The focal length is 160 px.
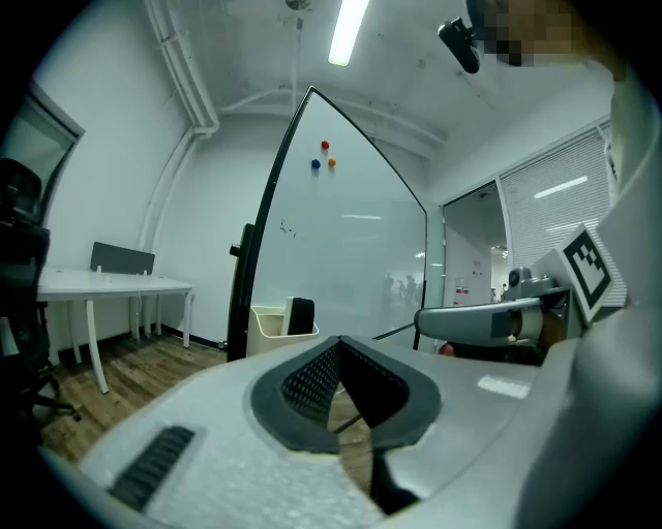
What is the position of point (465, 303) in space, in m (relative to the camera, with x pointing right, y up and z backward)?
(2.176, -0.652, -2.078)

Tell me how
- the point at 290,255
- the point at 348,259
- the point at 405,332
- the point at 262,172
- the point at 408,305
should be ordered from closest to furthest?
the point at 290,255, the point at 348,259, the point at 408,305, the point at 405,332, the point at 262,172

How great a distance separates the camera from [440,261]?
1.892 m

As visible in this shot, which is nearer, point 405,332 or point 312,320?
point 312,320

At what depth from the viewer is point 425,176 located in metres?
2.210

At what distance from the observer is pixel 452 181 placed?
1729 millimetres

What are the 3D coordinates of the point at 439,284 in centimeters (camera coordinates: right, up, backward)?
(142.0, -28.2, -186.5)

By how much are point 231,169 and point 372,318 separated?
2.265 m

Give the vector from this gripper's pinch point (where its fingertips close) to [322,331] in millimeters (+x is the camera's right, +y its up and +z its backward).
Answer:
(-41, -142, -320)

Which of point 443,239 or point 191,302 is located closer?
point 191,302

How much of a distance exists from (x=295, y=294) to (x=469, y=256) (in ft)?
9.975

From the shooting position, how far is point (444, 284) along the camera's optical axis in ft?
6.166

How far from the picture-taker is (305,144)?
37.7 cm

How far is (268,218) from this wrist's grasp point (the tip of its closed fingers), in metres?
0.304

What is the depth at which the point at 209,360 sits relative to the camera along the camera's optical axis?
1249 mm

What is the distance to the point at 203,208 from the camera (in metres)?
1.494

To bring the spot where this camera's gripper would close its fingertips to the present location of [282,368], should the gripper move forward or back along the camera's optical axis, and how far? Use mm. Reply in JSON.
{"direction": "back", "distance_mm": 42}

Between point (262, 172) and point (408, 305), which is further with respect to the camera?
point (262, 172)

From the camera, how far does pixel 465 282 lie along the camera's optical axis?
2.131 meters

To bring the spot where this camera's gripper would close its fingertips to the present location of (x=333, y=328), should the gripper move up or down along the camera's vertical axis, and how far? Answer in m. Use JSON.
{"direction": "down", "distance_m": 0.146}

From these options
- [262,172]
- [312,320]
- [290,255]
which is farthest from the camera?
[262,172]

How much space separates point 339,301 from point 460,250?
2.655 metres

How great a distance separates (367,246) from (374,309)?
10.36 inches

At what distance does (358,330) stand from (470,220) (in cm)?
304.7

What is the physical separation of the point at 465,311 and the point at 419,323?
4.1 centimetres

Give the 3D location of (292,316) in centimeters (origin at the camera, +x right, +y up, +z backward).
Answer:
(-7.7, -9.8, -27.5)

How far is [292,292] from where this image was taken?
14.43 inches
